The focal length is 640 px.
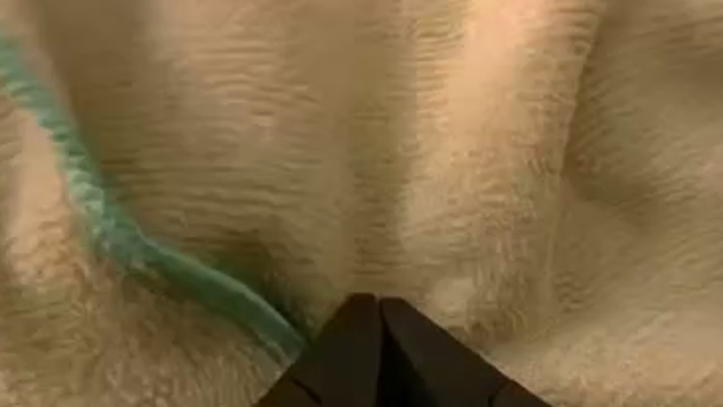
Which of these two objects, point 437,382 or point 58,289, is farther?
point 58,289

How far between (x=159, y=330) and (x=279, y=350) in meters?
0.020

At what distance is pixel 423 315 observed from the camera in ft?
0.336

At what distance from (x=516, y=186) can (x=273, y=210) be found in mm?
39

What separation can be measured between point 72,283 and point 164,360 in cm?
1.9

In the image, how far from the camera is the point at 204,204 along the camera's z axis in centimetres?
10.5

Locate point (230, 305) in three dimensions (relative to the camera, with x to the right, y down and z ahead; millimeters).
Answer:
(-21, 16, 99)

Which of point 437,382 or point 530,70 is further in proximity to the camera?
point 530,70

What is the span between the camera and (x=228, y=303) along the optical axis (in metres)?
0.099

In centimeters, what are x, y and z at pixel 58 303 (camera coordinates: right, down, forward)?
(-4.8, 1.6, 9.7)

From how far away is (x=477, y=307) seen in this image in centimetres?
10.2

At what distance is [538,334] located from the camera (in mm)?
106

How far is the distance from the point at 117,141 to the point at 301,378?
0.189 ft

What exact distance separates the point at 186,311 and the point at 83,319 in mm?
16

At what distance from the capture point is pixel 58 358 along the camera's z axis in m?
0.097

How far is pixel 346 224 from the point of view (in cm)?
10.8

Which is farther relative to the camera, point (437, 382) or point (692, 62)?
point (692, 62)

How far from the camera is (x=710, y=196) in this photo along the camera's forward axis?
113 millimetres

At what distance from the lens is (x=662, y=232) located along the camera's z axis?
0.374 ft

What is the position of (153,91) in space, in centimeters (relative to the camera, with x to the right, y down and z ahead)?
(-3.6, -1.9, 10.9)
